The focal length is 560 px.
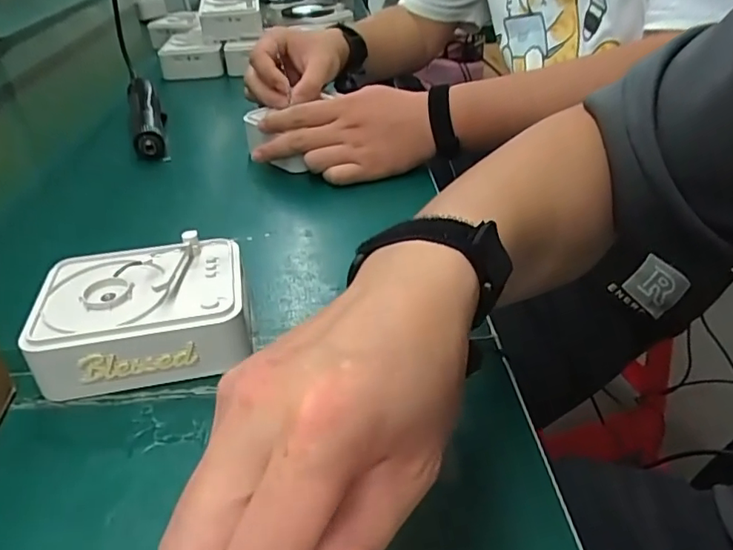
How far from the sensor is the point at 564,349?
24.53 inches

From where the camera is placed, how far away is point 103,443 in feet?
1.03

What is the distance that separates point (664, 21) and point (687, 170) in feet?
1.01

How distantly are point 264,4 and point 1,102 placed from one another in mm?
583

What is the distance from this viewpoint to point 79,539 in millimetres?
267

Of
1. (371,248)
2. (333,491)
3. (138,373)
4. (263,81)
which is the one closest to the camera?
(333,491)

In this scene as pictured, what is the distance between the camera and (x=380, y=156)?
552 mm

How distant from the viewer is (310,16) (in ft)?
3.39

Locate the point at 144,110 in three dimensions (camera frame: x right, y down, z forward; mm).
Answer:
(-263, -195, 664)

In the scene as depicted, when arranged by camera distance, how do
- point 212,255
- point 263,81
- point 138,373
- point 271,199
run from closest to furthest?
point 138,373 < point 212,255 < point 271,199 < point 263,81

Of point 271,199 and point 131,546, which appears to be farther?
point 271,199

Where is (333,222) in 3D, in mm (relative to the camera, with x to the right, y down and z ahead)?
(-31, -49, 519)

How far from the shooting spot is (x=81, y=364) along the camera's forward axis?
1.066 ft

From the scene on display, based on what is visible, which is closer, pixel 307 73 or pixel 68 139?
pixel 307 73

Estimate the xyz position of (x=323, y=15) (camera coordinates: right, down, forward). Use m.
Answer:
(-0.080, -0.481, 1.032)

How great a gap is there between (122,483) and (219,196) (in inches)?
13.00

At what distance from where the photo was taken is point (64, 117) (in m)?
1.28

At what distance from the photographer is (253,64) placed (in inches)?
24.04

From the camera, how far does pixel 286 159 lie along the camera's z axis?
581mm

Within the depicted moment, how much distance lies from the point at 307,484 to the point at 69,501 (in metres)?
0.19

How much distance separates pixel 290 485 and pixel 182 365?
0.679 feet

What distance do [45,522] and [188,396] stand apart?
9.4 centimetres

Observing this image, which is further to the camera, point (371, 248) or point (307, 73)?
point (307, 73)
